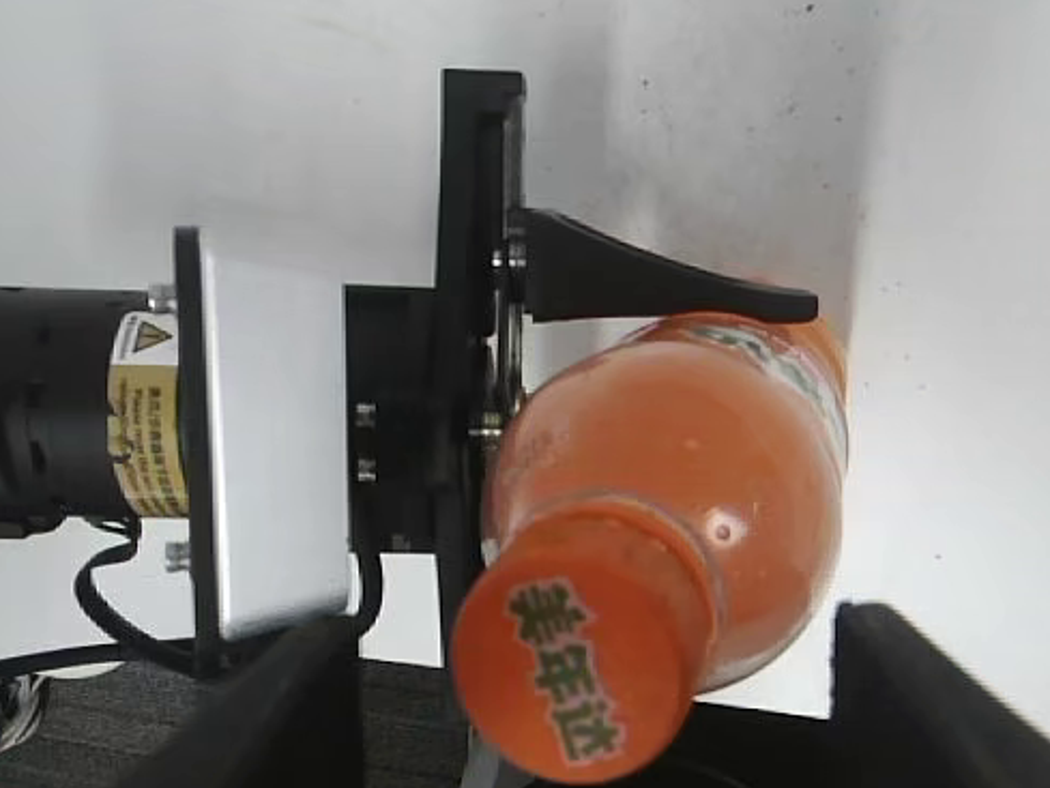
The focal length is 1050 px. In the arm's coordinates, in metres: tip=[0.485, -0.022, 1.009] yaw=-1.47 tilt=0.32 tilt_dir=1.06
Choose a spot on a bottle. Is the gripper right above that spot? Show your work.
Bottle: pixel (662, 492)
Spot straight below the gripper: (605, 673)
Offset right in the image ≈ 0.000 m
Offset up in the image ≈ 0.014 m
Image right, in the arm's axes = (cos(yaw), sin(yaw)) = (cos(-1.47), sin(-1.47)) = (0.101, -0.995)
Image up, in the arm's axes = (-sin(yaw), cos(yaw)) = (0.995, 0.101)
Move = offset right × image right + offset up × image up = 0.000 × (0.101, -0.995) + 0.014 × (0.995, 0.101) = (0.014, 0.001) m
Goal = tip + move = (0.485, -0.022) + (0.014, 0.001) = (0.499, -0.021) m
Length of the move = √(0.014² + 0.001²) = 0.014 m
Lined up (within 0.02 m)? 0.014 < 0.02, so yes
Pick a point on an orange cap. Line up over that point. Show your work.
Orange cap: pixel (582, 640)
Spot straight below the gripper: (605, 673)
Offset right in the image ≈ -0.004 m
Offset up in the image ≈ 0.003 m
Image right, in the arm's axes = (cos(yaw), sin(yaw)) = (cos(-1.47), sin(-1.47)) = (0.101, -0.995)
Image up, in the arm's axes = (-sin(yaw), cos(yaw)) = (0.995, 0.101)
Move = offset right × image right + offset up × image up = -0.004 × (0.101, -0.995) + 0.003 × (0.995, 0.101) = (0.003, 0.004) m
Goal = tip + move = (0.485, -0.022) + (0.003, 0.004) = (0.488, -0.018) m
Length of the move = √(0.003² + 0.004²) = 0.005 m
Lined up before moving (within 0.02 m)? 0.005 < 0.02, so yes
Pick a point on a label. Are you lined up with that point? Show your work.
Label: pixel (142, 374)
Spot straight below the gripper: (605, 673)
Offset right in the image ≈ -0.136 m
Offset up in the image ≈ 0.015 m
Image right, in the arm's axes = (cos(yaw), sin(yaw)) = (cos(-1.47), sin(-1.47)) = (0.101, -0.995)
Image up, in the arm's axes = (-sin(yaw), cos(yaw)) = (0.995, 0.101)
Move = offset right × image right + offset up × image up = -0.136 × (0.101, -0.995) + 0.015 × (0.995, 0.101) = (0.001, 0.137) m
Goal = tip + move = (0.485, -0.022) + (0.001, 0.137) = (0.486, 0.115) m
Length of the move = √(0.001² + 0.137²) = 0.137 m
Lined up (within 0.02 m)? 0.137 ≥ 0.02, so no
